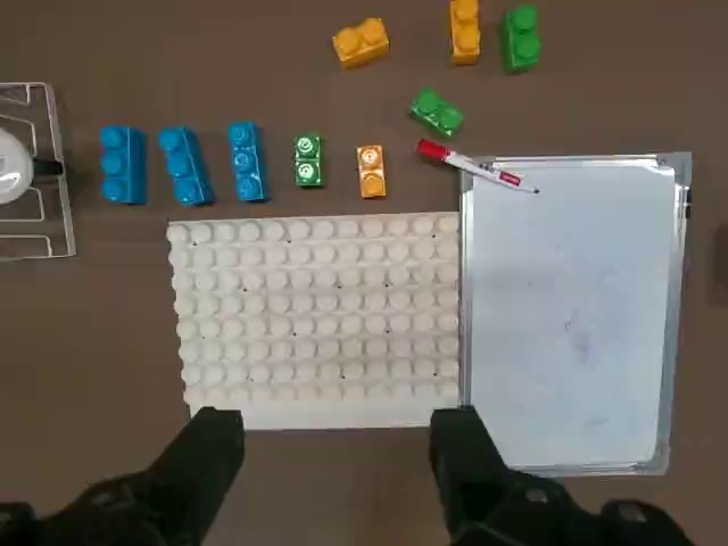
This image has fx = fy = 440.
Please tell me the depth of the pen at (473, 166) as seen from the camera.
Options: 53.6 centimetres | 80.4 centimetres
53.6 centimetres
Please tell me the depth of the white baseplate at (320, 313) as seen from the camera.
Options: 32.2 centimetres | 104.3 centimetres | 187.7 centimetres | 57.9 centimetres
57.9 centimetres
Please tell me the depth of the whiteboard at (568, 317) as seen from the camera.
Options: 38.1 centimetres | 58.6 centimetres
58.6 centimetres
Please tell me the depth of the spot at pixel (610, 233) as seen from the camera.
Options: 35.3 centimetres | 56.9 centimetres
56.9 centimetres
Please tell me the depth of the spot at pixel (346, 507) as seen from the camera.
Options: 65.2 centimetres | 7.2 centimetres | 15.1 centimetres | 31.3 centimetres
65.2 centimetres
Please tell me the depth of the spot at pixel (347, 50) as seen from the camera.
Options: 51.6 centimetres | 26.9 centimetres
51.6 centimetres
